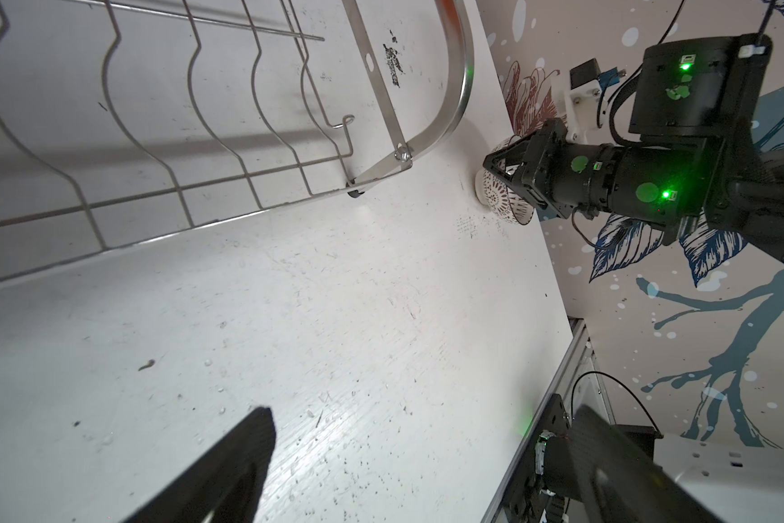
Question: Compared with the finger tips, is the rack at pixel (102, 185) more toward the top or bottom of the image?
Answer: Top.

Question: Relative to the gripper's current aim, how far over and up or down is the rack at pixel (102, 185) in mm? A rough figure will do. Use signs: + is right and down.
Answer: -172, -41

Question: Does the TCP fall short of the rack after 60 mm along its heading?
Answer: Yes.

